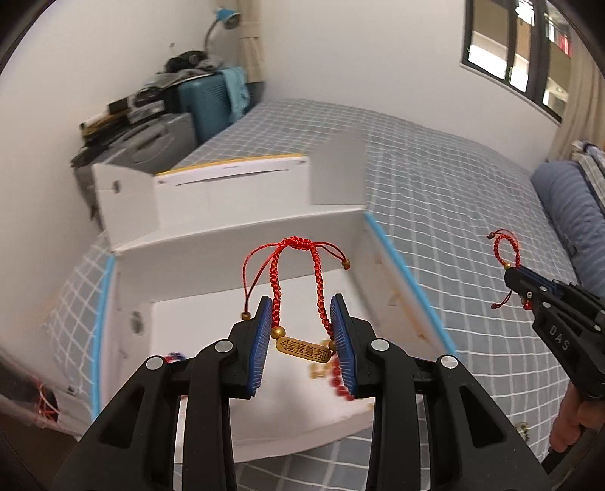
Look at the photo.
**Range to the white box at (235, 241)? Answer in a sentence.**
I'd estimate 27.1 centimetres.

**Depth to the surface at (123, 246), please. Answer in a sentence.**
The camera is 22.6 centimetres from the surface at (123, 246).

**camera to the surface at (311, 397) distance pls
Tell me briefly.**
Roughly 23.7 centimetres.

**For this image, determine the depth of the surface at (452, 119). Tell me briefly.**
Somewhere near 82.6 centimetres.

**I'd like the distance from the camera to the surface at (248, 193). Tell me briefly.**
Roughly 47.0 centimetres.

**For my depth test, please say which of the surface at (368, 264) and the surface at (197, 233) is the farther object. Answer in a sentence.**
The surface at (368, 264) is the farther one.

